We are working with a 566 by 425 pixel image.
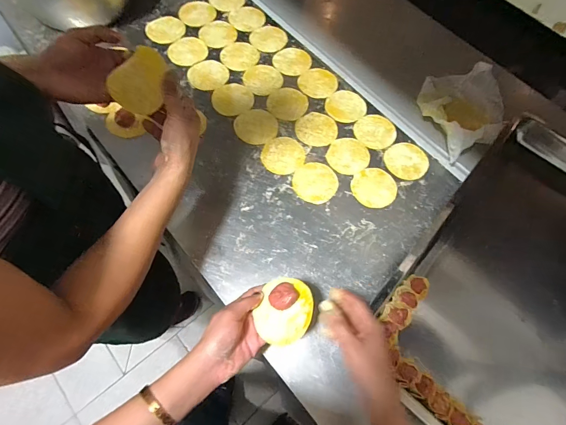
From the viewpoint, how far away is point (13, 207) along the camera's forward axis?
1.030 feet

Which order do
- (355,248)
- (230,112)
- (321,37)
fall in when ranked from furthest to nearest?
(321,37)
(230,112)
(355,248)

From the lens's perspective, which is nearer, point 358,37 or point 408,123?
point 408,123

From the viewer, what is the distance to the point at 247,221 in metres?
0.576

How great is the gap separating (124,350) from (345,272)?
100.4cm

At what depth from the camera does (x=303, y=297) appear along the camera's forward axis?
1.435 feet

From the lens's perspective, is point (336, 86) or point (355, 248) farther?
point (336, 86)

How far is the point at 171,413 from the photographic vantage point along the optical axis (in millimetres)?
346

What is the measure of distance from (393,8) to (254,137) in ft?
1.653

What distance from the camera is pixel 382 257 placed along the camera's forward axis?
563 millimetres

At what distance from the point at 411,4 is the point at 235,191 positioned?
63.4 cm

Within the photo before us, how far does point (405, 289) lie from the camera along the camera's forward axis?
517mm

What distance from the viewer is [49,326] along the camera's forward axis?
11.39 inches

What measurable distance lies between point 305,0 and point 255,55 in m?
0.259

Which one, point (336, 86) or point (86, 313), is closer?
point (86, 313)

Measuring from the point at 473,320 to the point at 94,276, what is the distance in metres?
1.048

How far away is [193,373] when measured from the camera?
363 millimetres

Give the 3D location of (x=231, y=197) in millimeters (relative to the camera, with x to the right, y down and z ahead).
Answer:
(-92, -26, 593)

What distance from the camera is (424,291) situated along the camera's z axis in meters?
0.508

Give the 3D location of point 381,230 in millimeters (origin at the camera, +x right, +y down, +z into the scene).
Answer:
(173, 31, 582)

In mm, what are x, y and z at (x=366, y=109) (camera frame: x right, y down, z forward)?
(174, -214, 690)

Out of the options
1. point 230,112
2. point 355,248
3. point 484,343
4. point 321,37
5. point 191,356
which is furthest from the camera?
point 484,343

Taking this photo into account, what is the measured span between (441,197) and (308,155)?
0.860 feet
